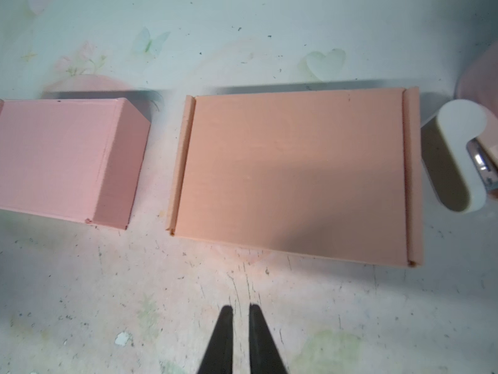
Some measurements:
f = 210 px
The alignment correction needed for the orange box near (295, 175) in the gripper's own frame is 4.0 cm right and 3.7 cm up.
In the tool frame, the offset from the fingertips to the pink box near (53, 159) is 16.1 cm left, 3.1 cm up and 12.0 cm forward.
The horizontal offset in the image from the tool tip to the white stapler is 14.2 cm right.
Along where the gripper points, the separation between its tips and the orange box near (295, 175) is 6.6 cm.
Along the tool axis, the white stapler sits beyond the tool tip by 6.4 cm.
